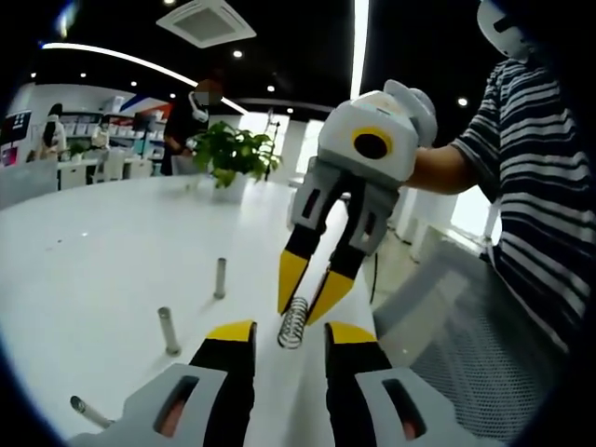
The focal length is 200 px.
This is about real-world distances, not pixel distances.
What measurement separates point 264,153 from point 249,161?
7.9 cm

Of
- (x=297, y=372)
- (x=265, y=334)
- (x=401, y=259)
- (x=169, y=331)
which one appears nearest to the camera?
(x=169, y=331)

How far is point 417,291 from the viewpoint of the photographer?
24.6cm

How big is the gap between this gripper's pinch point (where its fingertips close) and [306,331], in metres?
0.130

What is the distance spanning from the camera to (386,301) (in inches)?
11.27

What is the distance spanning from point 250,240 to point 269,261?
0.316 feet

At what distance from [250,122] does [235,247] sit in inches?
216.76

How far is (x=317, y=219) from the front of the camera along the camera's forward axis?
0.490 feet

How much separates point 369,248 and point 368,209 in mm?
31

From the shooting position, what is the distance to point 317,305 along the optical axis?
5.34 inches

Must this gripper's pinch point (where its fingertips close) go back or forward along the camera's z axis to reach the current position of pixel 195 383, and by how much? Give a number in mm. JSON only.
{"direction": "back", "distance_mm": 67}

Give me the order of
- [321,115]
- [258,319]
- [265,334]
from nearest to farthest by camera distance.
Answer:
[265,334] < [258,319] < [321,115]

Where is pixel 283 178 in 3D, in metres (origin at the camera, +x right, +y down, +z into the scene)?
(-0.291, -1.411, 5.132)

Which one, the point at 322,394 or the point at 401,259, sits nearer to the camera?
the point at 322,394

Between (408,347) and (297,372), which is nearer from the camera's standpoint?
(297,372)

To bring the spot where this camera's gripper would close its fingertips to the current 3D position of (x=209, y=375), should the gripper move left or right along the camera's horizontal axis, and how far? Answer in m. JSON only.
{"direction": "left", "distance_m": 0.034}

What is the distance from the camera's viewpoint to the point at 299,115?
4.726 meters

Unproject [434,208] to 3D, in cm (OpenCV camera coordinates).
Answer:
(310.4, -51.5, 356.6)

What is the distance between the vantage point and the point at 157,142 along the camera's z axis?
3.653m

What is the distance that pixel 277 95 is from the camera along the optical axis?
13.263 feet

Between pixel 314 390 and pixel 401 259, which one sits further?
pixel 401 259

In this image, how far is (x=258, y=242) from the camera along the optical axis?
1.500ft

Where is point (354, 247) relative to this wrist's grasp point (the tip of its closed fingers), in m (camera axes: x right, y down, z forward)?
(0.041, -0.047, 0.028)

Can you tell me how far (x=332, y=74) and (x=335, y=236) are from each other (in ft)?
11.741

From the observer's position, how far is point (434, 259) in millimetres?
241

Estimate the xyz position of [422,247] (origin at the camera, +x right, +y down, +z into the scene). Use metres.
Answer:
(2.360, 0.294, 3.094)

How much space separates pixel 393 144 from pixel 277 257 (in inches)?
13.21
